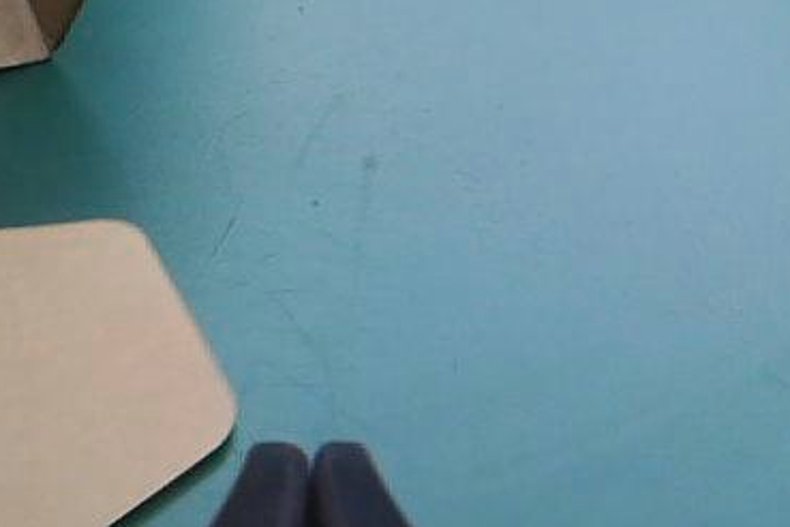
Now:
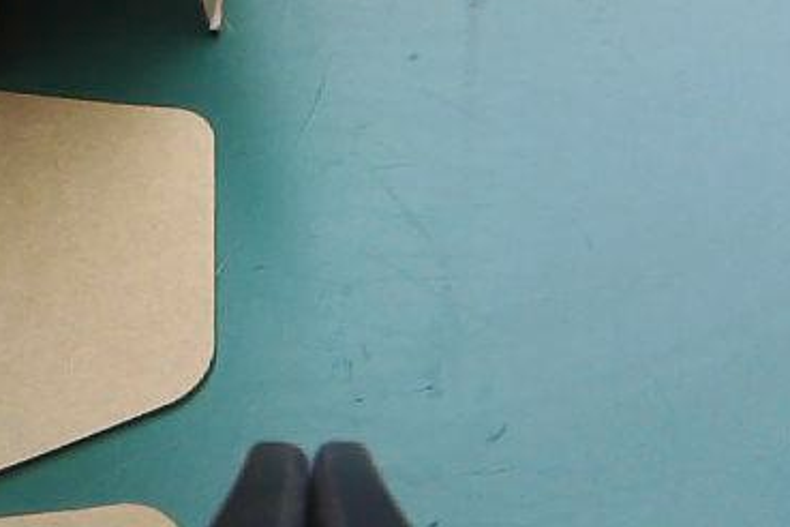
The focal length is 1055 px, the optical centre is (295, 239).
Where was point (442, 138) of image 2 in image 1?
[334, 271]
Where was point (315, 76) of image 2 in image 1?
[228, 210]
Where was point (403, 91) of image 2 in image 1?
[304, 229]
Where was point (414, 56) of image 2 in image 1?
[315, 203]
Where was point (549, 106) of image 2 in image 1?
[427, 252]
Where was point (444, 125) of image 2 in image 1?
[337, 260]
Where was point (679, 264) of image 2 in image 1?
[528, 389]
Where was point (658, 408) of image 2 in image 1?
[504, 505]
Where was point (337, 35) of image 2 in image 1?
[249, 179]
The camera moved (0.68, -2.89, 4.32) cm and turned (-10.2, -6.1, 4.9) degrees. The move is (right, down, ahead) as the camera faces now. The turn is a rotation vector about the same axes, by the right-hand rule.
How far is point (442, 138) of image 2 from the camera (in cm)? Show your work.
In image 1: (334, 271)
Lens distortion: small
With the camera's turn undone = (334, 271) rotated by (10.2, 6.1, -4.9) degrees = (443, 73)
Disparity in y = 73 − 138 = -65 px
Pixels from centre = 73 − 239 = -166 px
Depth = (focal length × move down − pixels from centre × move ahead) ÷ disparity = (1055 × (-2.89) − (-166) × 4.32) ÷ (-65) = (-3048.95 − (-717.12)) ÷ (-65) = -2331.83 ÷ (-65) = 35.9 cm
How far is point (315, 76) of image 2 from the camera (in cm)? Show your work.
In image 1: (228, 210)
Lens distortion: small
With the camera's turn undone = (228, 210) rotated by (10.2, 6.1, -4.9) degrees = (330, 20)
Disparity in y = 20 − 76 = -56 px
Pixels from centre = 20 − 239 = -219 px
Depth = (focal length × move down − pixels from centre × move ahead) ÷ disparity = (1055 × (-2.89) − (-219) × 4.32) ÷ (-56) = (-3048.95 − (-946.08)) ÷ (-56) = -2102.87 ÷ (-56) = 37.6 cm
